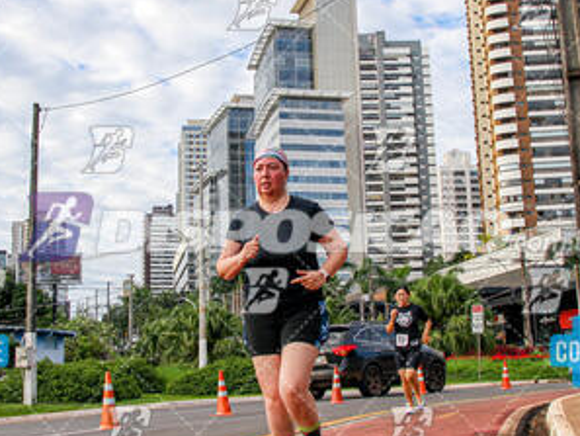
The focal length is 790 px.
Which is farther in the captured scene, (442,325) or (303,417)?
(442,325)

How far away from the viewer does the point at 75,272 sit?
2672 inches

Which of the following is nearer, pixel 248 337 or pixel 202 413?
pixel 248 337

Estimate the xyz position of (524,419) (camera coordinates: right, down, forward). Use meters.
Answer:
(2.74, 2.34, 9.40)

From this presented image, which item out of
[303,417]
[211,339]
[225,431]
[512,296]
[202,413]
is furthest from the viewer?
[512,296]

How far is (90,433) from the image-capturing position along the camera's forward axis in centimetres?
1016

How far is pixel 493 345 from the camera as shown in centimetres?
4617

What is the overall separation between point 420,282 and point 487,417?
126 ft

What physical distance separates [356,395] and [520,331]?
212ft

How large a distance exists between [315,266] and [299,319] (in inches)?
11.8

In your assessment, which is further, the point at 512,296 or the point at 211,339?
the point at 512,296

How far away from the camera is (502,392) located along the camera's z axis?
1925 centimetres

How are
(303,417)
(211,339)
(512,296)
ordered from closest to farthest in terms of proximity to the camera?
(303,417) < (211,339) < (512,296)

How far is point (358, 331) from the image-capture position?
15843 mm

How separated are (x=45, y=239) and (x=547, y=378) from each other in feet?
63.1

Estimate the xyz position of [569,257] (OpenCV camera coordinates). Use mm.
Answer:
(21977, 3048, 62748)

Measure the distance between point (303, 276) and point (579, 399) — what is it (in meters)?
7.53

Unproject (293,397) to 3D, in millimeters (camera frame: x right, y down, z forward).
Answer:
(17, 821, 3666)

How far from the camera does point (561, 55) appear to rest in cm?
1025

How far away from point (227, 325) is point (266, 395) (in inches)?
1629

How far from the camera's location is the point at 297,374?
3694mm

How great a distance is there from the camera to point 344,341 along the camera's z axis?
15.7 meters

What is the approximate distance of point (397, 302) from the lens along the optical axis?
1086 cm
